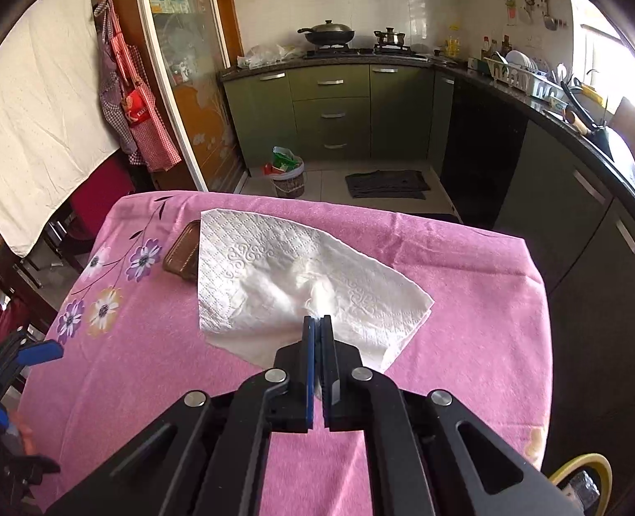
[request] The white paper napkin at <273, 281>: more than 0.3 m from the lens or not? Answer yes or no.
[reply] no
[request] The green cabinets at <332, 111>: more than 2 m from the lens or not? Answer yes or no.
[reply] no
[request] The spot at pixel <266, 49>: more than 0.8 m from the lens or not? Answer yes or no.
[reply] yes
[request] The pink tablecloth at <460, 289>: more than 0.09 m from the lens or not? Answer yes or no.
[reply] yes
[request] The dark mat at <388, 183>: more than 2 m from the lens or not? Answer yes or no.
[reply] no
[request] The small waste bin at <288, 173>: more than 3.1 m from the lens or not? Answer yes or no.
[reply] no
